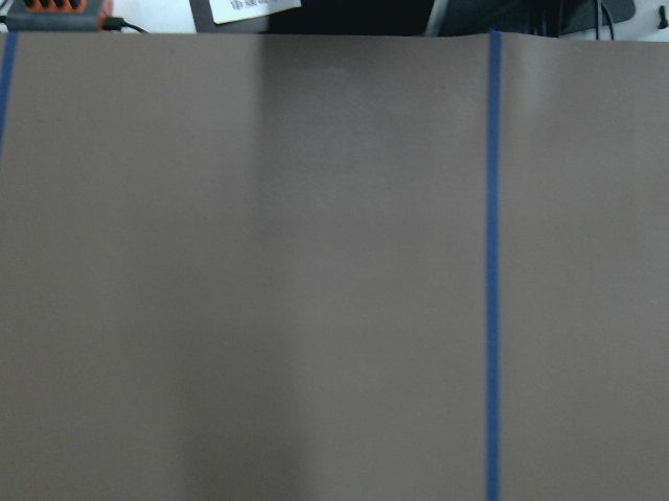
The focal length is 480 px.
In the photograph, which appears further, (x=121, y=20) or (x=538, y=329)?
(x=121, y=20)

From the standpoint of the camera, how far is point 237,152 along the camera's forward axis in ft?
1.28

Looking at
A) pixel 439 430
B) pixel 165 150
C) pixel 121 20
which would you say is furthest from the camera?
pixel 121 20

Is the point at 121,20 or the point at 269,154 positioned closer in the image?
the point at 269,154

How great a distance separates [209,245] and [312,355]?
11.7cm

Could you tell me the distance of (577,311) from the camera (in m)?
0.38

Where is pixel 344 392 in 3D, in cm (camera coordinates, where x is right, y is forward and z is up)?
(0.7, 36.6, -10.9)

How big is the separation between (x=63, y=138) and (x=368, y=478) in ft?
1.17

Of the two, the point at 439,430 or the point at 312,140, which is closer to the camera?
the point at 439,430

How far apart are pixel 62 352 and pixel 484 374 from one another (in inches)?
12.66

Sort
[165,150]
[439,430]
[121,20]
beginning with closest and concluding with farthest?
1. [439,430]
2. [165,150]
3. [121,20]

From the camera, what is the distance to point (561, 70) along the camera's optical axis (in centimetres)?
40.4

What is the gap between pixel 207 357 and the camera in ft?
1.21

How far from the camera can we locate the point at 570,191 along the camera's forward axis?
1.278 feet

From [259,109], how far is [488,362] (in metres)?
0.27

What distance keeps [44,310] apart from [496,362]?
1.144ft

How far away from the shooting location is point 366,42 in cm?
40.5

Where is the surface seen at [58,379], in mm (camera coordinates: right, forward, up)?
(-209, 363, -98)

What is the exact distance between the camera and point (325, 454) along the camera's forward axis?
0.36 metres

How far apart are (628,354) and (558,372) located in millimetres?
57

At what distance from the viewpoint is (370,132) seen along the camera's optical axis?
0.39 meters

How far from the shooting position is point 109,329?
0.37 m

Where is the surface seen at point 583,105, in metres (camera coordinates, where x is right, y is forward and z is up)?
(0.205, 0.400, 0.119)
